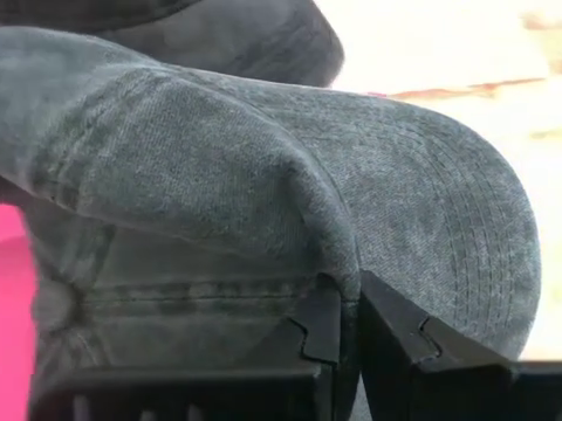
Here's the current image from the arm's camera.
the surface at (185, 236) distance to camera: 10 cm
the surface at (288, 310) z distance from camera: 11 cm
the surface at (22, 335) to the surface at (141, 70) dist: 14 cm
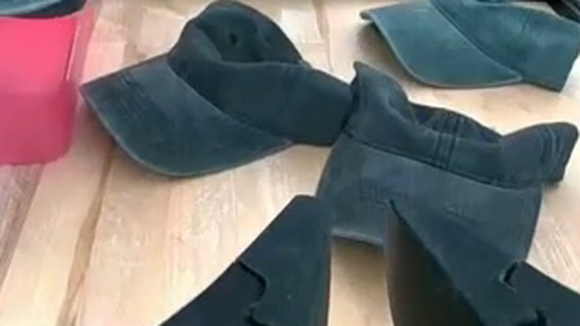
the surface at (34, 321) distance to camera: 35 cm
the surface at (6, 236) z distance from camera: 39 cm
the surface at (336, 106) to the surface at (6, 236) dist: 25 cm
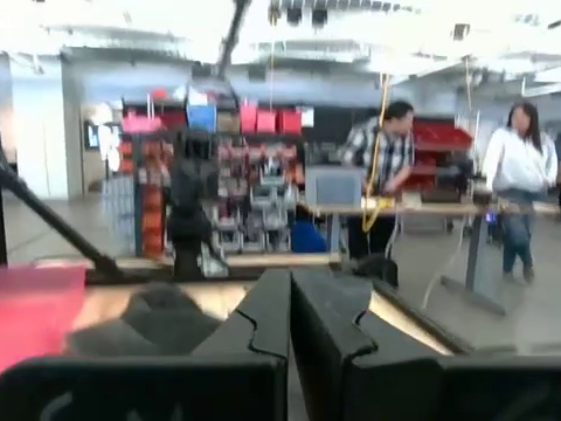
the surface at (80, 20) distance to camera: 421 cm
the surface at (408, 263) z distance from camera: 374 cm
the surface at (545, 313) to the surface at (513, 343) dist: 65 cm
